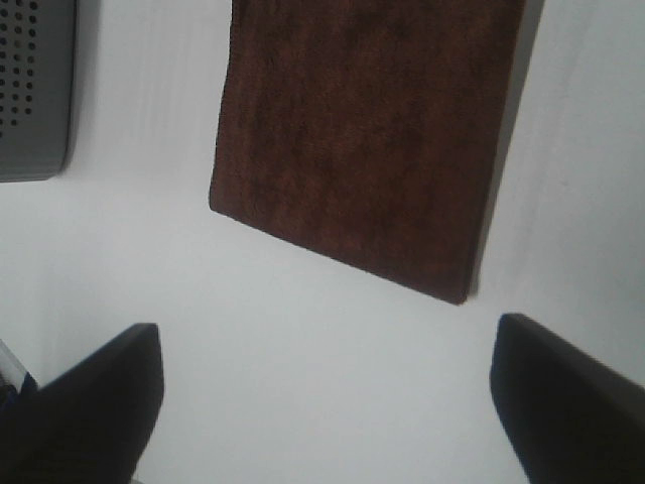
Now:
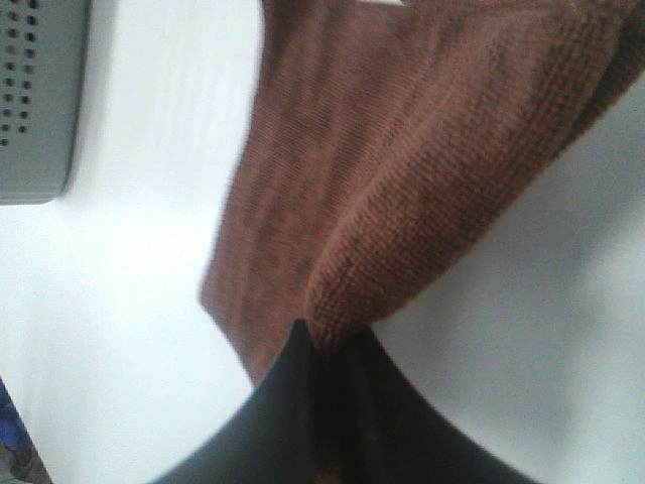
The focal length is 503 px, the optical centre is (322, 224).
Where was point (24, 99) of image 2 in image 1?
[28, 84]
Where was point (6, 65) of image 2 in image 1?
[14, 56]
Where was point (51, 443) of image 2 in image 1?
hidden
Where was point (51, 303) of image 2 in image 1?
[61, 264]
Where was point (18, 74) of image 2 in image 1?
[23, 63]
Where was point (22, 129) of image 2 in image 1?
[28, 111]
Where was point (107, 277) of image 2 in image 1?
[109, 227]
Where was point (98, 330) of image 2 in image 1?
[105, 273]
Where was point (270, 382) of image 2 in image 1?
on the gripper
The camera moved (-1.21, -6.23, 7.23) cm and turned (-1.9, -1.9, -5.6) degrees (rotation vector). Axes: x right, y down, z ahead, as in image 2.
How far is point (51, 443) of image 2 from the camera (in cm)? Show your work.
Same point in image 1: hidden, so can't triangulate
Depth ≈ 40.8 cm
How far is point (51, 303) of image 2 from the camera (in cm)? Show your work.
Same point in image 1: (61, 264)
Lens distortion: small
With the camera's turn undone = (61, 264) rotated by (1.9, 1.9, 5.6) degrees = (80, 222)
Disparity in y = 222 - 303 = -81 px
Pixels from centre = 222 - 224 = -2 px
Depth = (focal length × move down - pixels from centre × move ahead) / disparity = (503 × (-6.23) - (-2) × 7.23) / (-81) = (-3133.69 - (-14.46)) / (-81) = -3119.23 / (-81) = 38.5 cm
